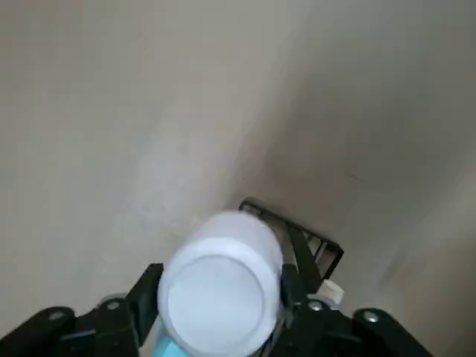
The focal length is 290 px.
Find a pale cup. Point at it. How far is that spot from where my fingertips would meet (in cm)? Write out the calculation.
Where the fingertips would meet: at (224, 276), depth ≈ 15.6 cm
Pale cup: at (222, 285), depth ≈ 13.2 cm
Ahead = object depth - fingertip depth = 13.2 - 15.6 = -2.4 cm
Right of the fingertips ≈ 0.0 cm
Down from the fingertips ≈ -0.3 cm
Total distance = √(ahead² + right² + down²) = √((-2.4)² + 0.0² + (-0.3)²) = 2.4 cm
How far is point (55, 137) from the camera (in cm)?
34.6
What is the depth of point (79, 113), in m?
0.341
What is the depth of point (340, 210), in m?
0.340
